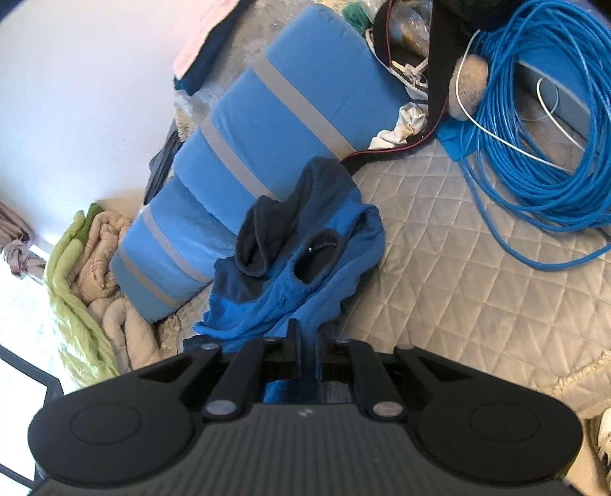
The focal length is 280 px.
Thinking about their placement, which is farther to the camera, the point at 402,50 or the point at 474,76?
the point at 402,50

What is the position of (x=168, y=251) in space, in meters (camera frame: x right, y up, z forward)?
(-0.429, 0.019, 0.834)

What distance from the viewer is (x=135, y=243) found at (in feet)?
2.80

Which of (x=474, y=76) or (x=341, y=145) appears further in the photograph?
(x=341, y=145)

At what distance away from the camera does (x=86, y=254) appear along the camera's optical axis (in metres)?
0.97

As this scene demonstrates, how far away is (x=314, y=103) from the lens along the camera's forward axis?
51.1 centimetres

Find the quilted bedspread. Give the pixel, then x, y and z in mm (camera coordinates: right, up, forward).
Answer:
[458, 267], at (196, -12, 322)

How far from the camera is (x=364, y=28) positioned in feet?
1.41

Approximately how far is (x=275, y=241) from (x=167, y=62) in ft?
2.40

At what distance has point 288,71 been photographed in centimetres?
48.5

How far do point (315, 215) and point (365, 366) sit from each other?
0.47 metres

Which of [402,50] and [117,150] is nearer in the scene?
[402,50]

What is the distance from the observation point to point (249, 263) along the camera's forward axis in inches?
25.80

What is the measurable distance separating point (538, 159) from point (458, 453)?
39.2cm

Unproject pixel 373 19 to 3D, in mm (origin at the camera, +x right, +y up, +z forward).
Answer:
(127, 436, 369)

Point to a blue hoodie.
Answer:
(305,263)

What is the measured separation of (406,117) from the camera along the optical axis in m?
0.47

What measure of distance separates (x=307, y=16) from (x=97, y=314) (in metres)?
1.19

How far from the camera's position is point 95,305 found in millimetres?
914
